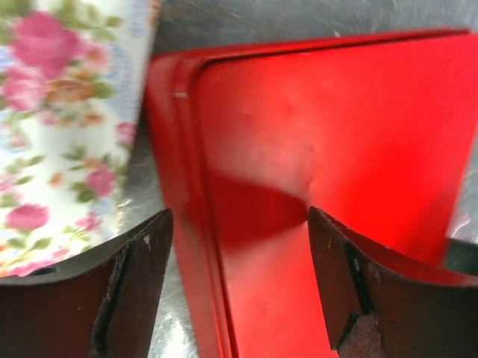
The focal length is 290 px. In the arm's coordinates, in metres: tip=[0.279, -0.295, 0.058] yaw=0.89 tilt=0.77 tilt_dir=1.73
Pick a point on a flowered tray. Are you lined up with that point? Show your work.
Flowered tray: at (73, 56)
Spot straight below the gripper: (240, 216)
Gap right in the picture ≈ -0.059 m
Gap up in the picture ≈ 0.077 m
Picture right, in the arm's axes = (cos(yaw), sin(yaw)) = (cos(0.89), sin(0.89)) = (0.629, 0.777)
Picture up, in the arm's axes = (-sin(yaw), cos(yaw)) = (-0.777, 0.629)
Move = gap right × picture right + gap up × picture up = -0.059 × (0.629, 0.777) + 0.077 × (-0.777, 0.629) = (-0.097, 0.003) m
New position = tip + move = (0.279, -0.295) + (-0.097, 0.003) = (0.182, -0.292) m
Distance to move = √((-0.097)² + 0.003²) = 0.097 m
Lined up (within 0.02 m)? 0.097 ≥ 0.02, so no
